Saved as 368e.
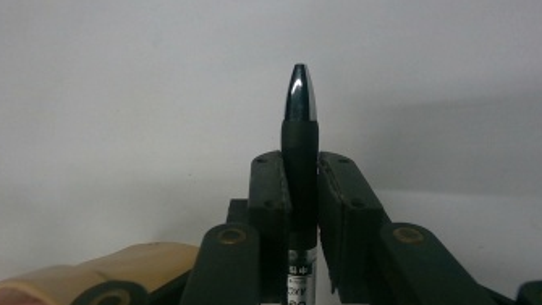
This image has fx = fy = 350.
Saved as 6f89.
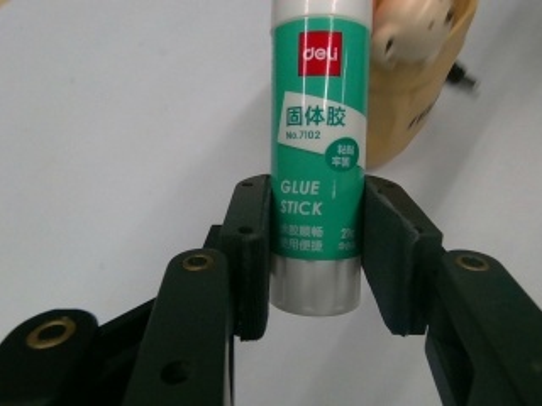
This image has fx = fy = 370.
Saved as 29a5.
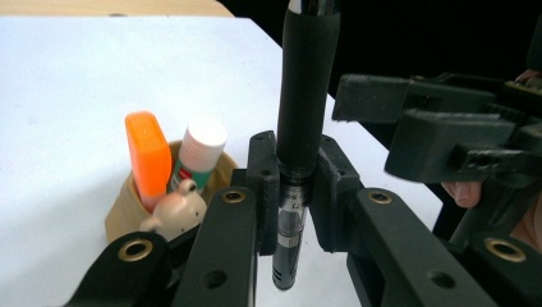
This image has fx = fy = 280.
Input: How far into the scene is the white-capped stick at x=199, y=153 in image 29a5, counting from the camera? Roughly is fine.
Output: It's 170 mm away.
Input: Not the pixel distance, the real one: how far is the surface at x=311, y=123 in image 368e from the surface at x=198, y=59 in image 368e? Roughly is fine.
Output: Around 105 mm, point to point.
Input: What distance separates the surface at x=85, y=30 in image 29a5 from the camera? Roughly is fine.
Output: It's about 326 mm away.
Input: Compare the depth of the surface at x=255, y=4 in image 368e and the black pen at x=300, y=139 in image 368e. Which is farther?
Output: The surface at x=255, y=4 in image 368e, I'd say.
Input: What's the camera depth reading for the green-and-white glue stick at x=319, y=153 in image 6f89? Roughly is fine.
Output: Depth: 80 mm.
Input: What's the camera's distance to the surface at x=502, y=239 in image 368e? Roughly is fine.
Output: Depth: 104 mm.
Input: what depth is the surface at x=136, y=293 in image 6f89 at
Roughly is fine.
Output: I'd say 189 mm.
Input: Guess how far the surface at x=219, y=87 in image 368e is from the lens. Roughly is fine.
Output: 167 mm from the camera.
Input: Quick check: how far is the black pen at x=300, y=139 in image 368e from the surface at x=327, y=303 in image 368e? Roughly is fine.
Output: About 69 mm apart.
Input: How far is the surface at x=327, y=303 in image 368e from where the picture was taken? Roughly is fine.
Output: I'd estimate 125 mm.
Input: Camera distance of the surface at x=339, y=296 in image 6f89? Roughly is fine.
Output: It's about 87 mm away.
